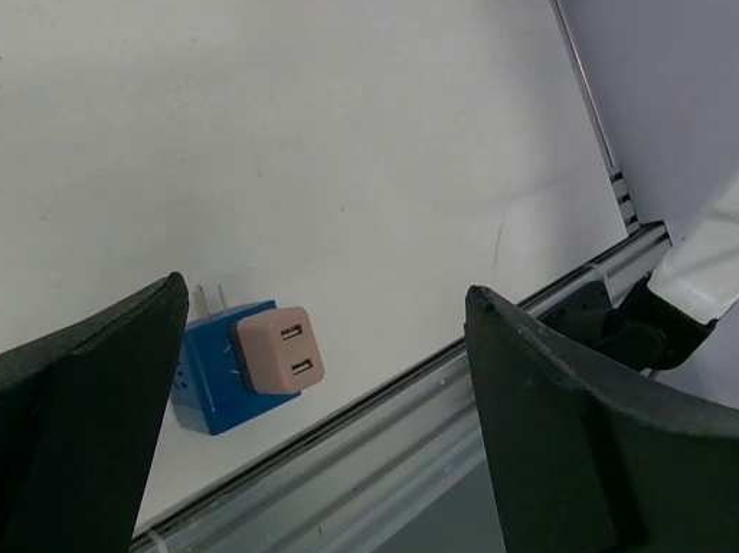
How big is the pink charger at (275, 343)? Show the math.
True size ≈ 4.3 cm
Opposite edges: (265, 312), (293, 395)
Size in the image = √((293 - 265)² + (395 - 312)²) = 88 px
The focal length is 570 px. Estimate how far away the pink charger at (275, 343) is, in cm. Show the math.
Depth = focal length · true size / size in the image = 570 · 4.3 / 88 = 27.9 cm
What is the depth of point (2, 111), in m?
0.320
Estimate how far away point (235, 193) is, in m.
0.394
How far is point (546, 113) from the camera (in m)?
0.639
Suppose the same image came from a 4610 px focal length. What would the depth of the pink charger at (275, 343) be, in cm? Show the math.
Depth = focal length · true size / size in the image = 4610 · 4.3 / 88 = 225.3 cm
